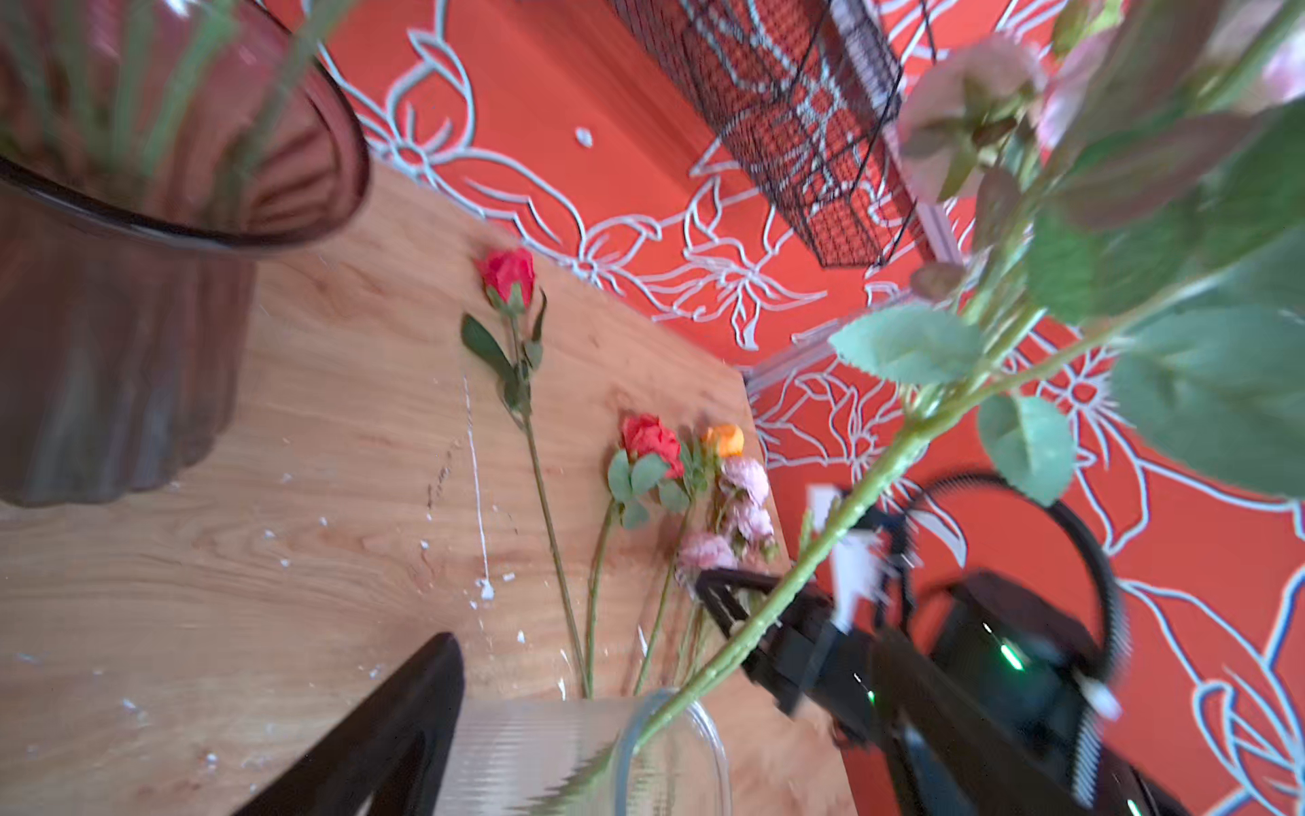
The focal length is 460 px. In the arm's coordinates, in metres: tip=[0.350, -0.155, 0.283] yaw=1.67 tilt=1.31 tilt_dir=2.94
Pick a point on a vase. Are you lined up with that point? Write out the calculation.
Vase: pixel (124, 279)
Where the gripper would land, going straight down: (255, 751)
Error right in the picture ≈ -0.121 m
Error up in the picture ≈ 0.089 m
Picture right, in the arm's axes = (cos(yaw), sin(yaw)) = (cos(1.67), sin(1.67)) = (-0.099, 0.995)
Picture up, in the arm's axes = (-sin(yaw), cos(yaw)) = (-0.995, -0.099)
Move = error right × picture right + error up × picture up = -0.121 × (-0.099, 0.995) + 0.089 × (-0.995, -0.099) = (-0.077, -0.129) m
New position = tip + move = (0.350, -0.155) + (-0.077, -0.129) = (0.273, -0.284) m
Length of the move = √((-0.077)² + (-0.129)²) = 0.150 m
Lined up (within 0.02 m)? 0.150 ≥ 0.02, so no
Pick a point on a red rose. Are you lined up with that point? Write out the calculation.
Red rose: pixel (646, 437)
Where the gripper would land, going straight down: (255, 751)
Error right in the picture ≈ 0.231 m
Error up in the picture ≈ 0.279 m
Picture right, in the arm's axes = (cos(yaw), sin(yaw)) = (cos(1.67), sin(1.67)) = (-0.099, 0.995)
Picture up, in the arm's axes = (-sin(yaw), cos(yaw)) = (-0.995, -0.099)
Move = error right × picture right + error up × picture up = 0.231 × (-0.099, 0.995) + 0.279 × (-0.995, -0.099) = (-0.300, 0.202) m
New position = tip + move = (0.350, -0.155) + (-0.300, 0.202) = (0.050, 0.047) m
Length of the move = √((-0.300)² + 0.202²) = 0.362 m
Lined up (within 0.02 m)? 0.362 ≥ 0.02, so no
